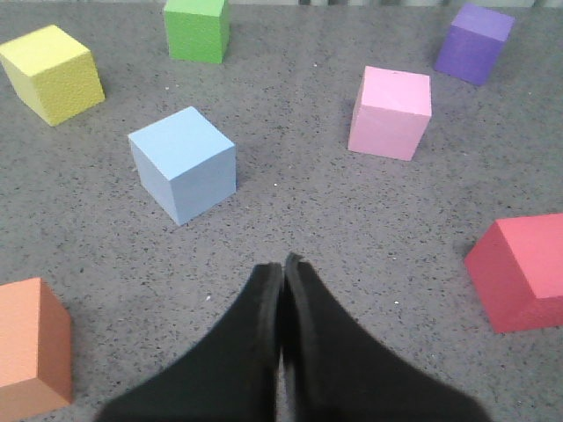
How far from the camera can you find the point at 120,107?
0.445 metres

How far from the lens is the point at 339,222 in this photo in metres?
0.372

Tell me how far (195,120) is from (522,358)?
303mm

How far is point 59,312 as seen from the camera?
11.04 inches

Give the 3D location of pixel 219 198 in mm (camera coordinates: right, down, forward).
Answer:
(-54, 6, 373)

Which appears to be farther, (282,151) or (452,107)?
(452,107)

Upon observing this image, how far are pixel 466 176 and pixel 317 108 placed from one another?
166 mm

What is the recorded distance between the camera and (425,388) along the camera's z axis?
2.47 inches

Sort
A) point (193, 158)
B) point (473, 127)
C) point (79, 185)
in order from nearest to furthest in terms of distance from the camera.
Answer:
point (193, 158) < point (79, 185) < point (473, 127)

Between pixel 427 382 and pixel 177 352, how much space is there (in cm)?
26.1

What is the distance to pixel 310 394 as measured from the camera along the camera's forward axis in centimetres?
6.5

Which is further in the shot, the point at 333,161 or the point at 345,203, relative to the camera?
the point at 333,161

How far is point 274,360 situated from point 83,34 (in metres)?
0.539

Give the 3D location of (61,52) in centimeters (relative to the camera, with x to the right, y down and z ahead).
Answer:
(-20.3, -12.8, 39.9)

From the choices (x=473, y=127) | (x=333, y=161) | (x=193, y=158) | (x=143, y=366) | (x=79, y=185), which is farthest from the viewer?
(x=473, y=127)

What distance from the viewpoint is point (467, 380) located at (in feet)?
0.974

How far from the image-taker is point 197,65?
0.498 m

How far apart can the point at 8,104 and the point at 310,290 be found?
452 millimetres

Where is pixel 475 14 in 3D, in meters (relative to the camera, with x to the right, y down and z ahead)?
(0.219, -0.200, 0.492)

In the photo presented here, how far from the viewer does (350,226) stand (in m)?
0.370

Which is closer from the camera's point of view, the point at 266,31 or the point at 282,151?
the point at 282,151

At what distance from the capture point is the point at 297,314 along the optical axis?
93mm

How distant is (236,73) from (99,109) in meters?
0.152
